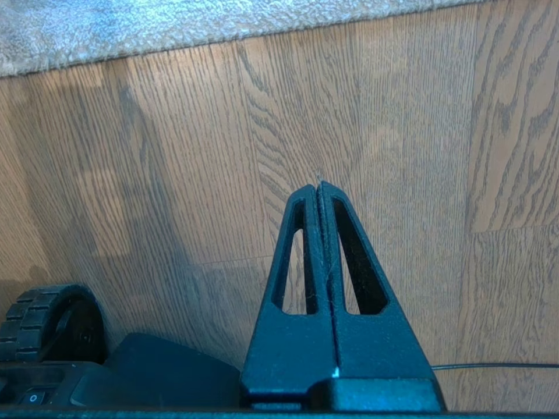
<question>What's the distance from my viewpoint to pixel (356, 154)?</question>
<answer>Looks like 0.443 m.</answer>
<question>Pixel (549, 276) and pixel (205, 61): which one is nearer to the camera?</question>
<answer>The closer one is pixel (205, 61).</answer>
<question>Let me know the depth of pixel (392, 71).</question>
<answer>The camera is 0.403 m from pixel (392, 71).</answer>
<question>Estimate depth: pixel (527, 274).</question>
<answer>Roughly 0.496 m from the viewpoint.</answer>
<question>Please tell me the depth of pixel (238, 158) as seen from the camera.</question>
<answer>Somewhere near 0.453 m.</answer>
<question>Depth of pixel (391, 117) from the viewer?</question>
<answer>About 0.423 m.</answer>
